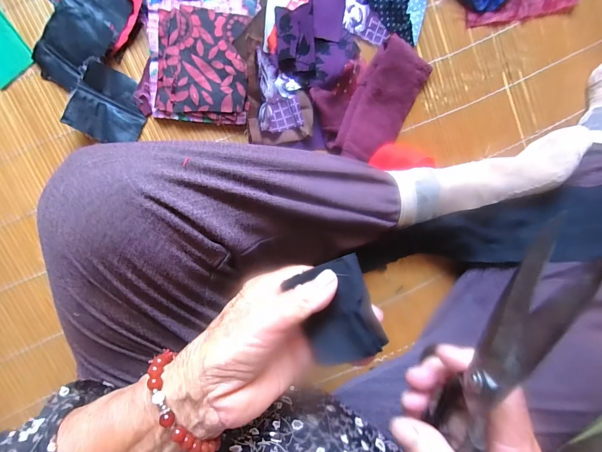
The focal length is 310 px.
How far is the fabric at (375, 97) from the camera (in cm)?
35.9
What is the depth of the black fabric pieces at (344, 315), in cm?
20.4
